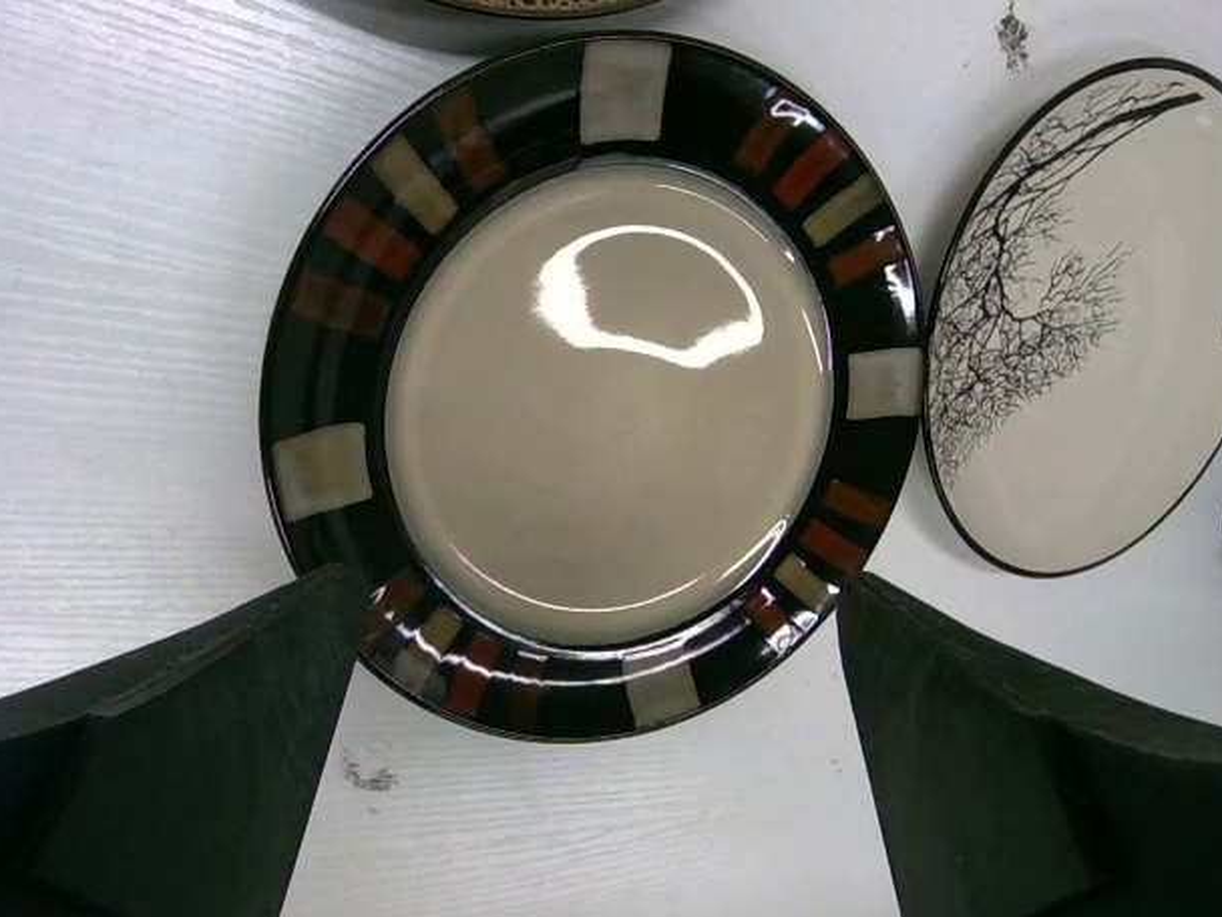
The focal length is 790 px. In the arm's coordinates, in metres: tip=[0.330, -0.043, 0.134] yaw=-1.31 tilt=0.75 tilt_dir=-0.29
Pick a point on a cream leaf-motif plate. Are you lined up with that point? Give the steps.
Cream leaf-motif plate: at (1104, 300)
Where the gripper would land, going straight down: (454, 465)
Offset right in the picture ≈ 0.283 m
Offset up in the picture ≈ 0.050 m
Picture right, in the arm's axes = (cos(yaw), sin(yaw)) = (cos(-1.31), sin(-1.31)) = (0.258, -0.966)
Picture up, in the arm's axes = (-sin(yaw), cos(yaw)) = (0.966, 0.258)
Move = offset right × picture right + offset up × picture up = 0.283 × (0.258, -0.966) + 0.050 × (0.966, 0.258) = (0.121, -0.260) m
New position = tip + move = (0.330, -0.043) + (0.121, -0.260) = (0.451, -0.303) m
Length of the move = √(0.121² + (-0.260)²) = 0.287 m
Lined up (within 0.02 m)? 0.287 ≥ 0.02, so no
